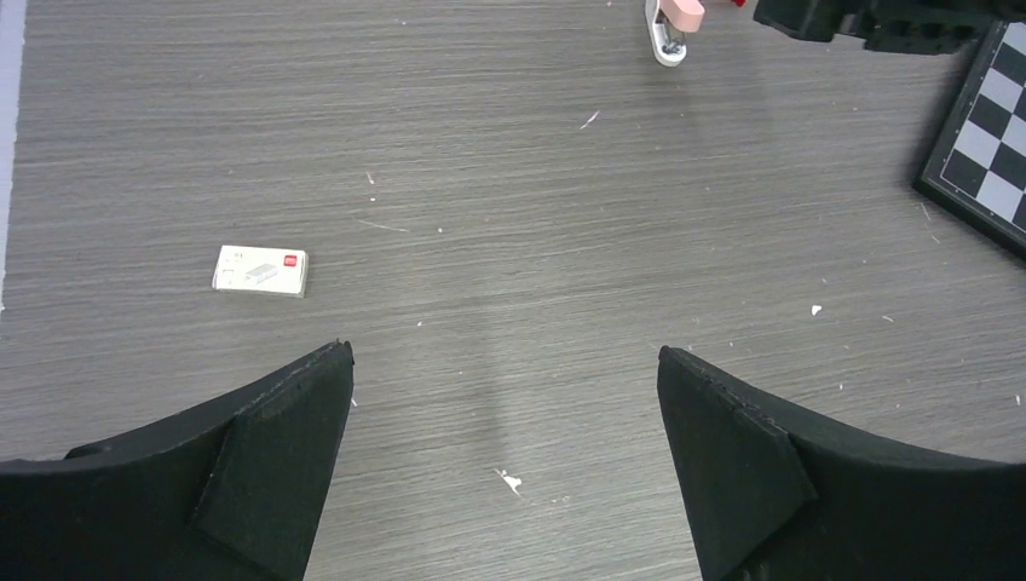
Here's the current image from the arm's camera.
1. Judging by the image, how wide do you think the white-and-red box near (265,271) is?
~3.0 cm
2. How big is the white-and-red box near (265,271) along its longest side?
~5.9 cm
